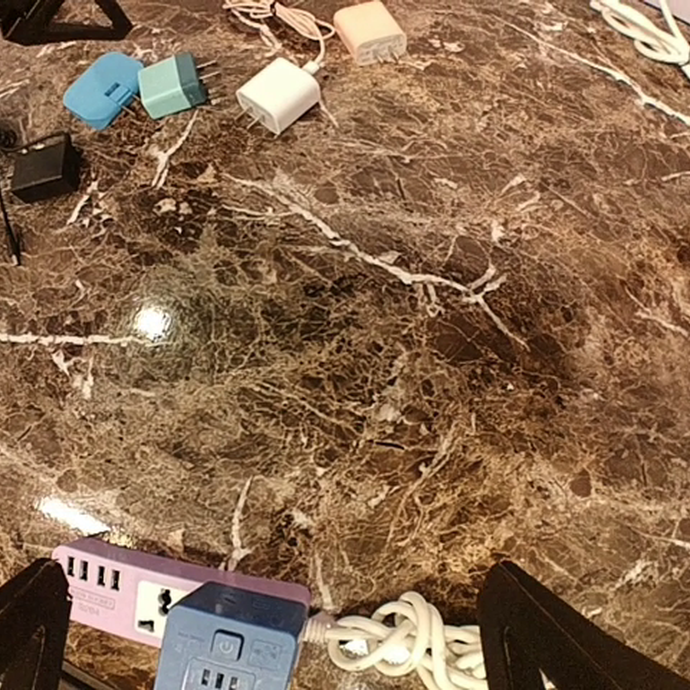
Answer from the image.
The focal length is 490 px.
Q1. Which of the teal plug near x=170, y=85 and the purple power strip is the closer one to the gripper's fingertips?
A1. the purple power strip

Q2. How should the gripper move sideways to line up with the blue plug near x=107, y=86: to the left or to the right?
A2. left

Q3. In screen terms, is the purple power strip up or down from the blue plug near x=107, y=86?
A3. down

